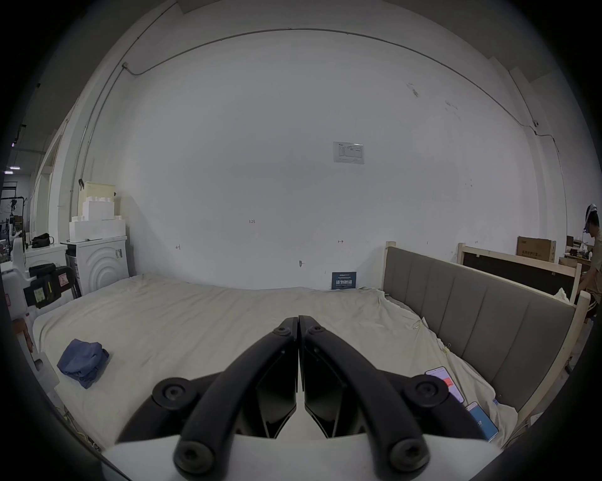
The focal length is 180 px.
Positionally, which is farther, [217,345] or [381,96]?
[381,96]

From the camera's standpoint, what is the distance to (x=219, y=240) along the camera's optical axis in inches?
47.01

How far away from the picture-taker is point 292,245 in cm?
119.6

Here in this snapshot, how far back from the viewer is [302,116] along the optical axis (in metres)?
1.109

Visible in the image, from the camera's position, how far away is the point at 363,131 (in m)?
1.117

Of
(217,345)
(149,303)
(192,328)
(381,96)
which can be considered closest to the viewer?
(217,345)

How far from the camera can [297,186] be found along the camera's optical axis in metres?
1.161

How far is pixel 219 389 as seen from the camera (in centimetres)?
4.2

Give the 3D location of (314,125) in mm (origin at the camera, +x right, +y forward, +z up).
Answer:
(96, 1116, 843)

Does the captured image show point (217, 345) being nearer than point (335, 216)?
Yes

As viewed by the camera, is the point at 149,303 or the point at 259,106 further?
the point at 259,106

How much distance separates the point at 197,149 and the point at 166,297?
109.9 cm

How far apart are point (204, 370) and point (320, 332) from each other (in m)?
0.560

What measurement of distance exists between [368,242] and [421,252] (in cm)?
47.6

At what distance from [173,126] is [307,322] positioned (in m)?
1.861

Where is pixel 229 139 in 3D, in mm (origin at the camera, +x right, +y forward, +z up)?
(-536, 1126, 759)

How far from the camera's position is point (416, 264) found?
2.431ft

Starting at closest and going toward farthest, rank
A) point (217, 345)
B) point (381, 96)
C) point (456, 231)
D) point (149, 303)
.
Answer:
point (217, 345) → point (149, 303) → point (381, 96) → point (456, 231)

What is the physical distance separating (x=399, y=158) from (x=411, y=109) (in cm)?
57.0

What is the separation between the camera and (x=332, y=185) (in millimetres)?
1160

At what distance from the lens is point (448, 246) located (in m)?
1.192

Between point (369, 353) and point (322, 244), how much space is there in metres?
0.784

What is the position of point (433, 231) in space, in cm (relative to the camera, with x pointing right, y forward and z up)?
(106.2, 118.3, 7.5)
